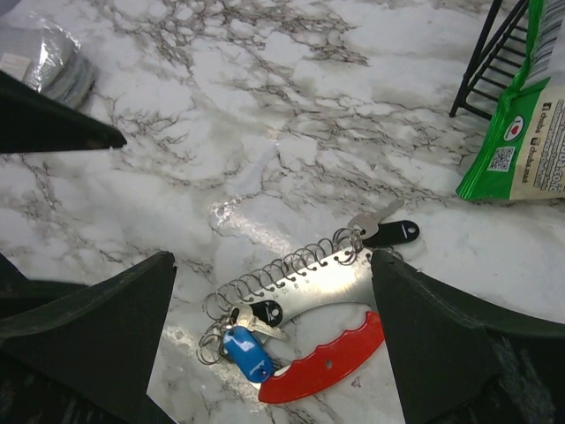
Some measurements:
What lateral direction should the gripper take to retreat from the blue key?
right
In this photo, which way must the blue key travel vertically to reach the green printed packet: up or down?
up
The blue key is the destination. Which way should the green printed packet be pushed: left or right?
left
